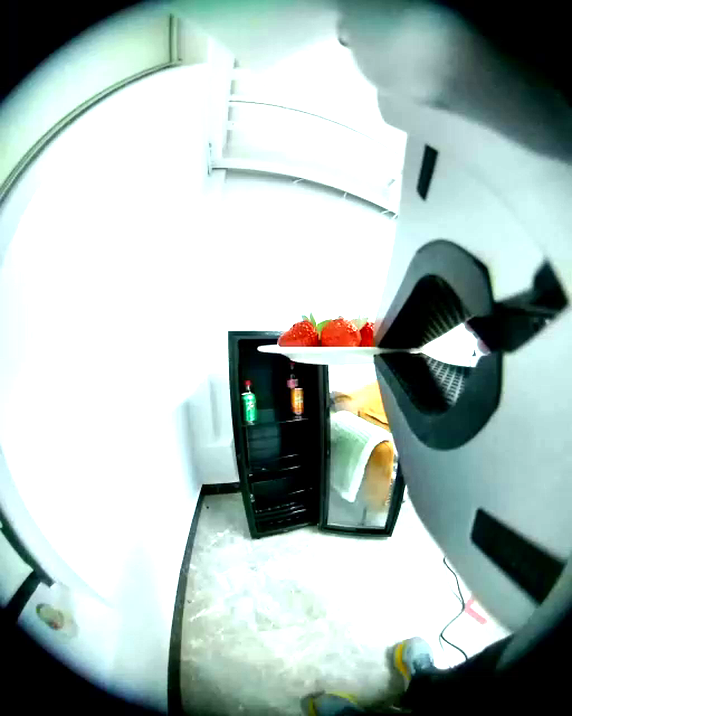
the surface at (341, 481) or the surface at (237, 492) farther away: the surface at (237, 492)
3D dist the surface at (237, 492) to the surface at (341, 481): 76.5 cm
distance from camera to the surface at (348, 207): 135.9 cm
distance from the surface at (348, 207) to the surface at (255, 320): 156.8 cm
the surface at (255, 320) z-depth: 109.9 cm
